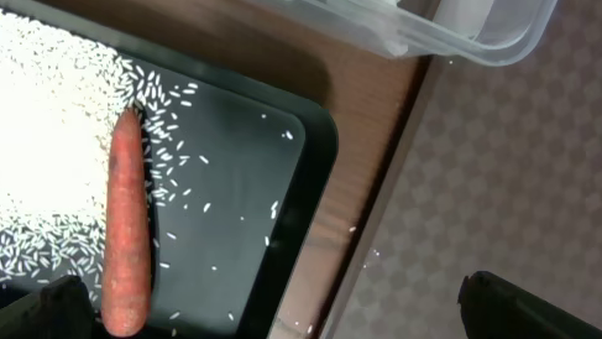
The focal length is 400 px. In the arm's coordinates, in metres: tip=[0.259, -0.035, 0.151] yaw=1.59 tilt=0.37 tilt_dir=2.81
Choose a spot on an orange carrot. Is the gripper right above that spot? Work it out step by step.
Orange carrot: at (127, 254)
Where the gripper would land: (237, 180)
Offset right in the picture ≈ -0.063 m
Offset up in the picture ≈ -0.038 m
Picture right, in the arm's axes = (cos(yaw), sin(yaw)) = (cos(1.59), sin(1.59)) = (-0.019, 1.000)
Picture up, in the arm's axes = (-sin(yaw), cos(yaw)) = (-1.000, -0.019)
Move = offset right · picture right + offset up · picture up = -0.063 · (-0.019, 1.000) + (-0.038) · (-1.000, -0.019) = (0.039, -0.062) m
Target = tip + move = (0.259, -0.035) + (0.039, -0.062) = (0.298, -0.097) m
Distance to move = √(0.039² + (-0.062)²) = 0.073 m
Lined up (within 0.02 m)? 0.073 ≥ 0.02, so no
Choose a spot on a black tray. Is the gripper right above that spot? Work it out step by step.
Black tray: at (265, 171)
Where the gripper would land: (237, 180)
Offset right in the picture ≈ 0.018 m
Offset up in the picture ≈ 0.006 m
Picture right, in the arm's axes = (cos(yaw), sin(yaw)) = (cos(1.59), sin(1.59)) = (-0.019, 1.000)
Picture up, in the arm's axes = (-sin(yaw), cos(yaw)) = (-1.000, -0.019)
Move = offset right · picture right + offset up · picture up = 0.018 · (-0.019, 1.000) + 0.006 · (-1.000, -0.019) = (-0.006, 0.018) m
Target = tip + move = (0.259, -0.035) + (-0.006, 0.018) = (0.253, -0.017) m
Distance to move = √((-0.006)² + 0.018²) = 0.019 m
Lined up (within 0.02 m)? 0.019 < 0.02, so yes
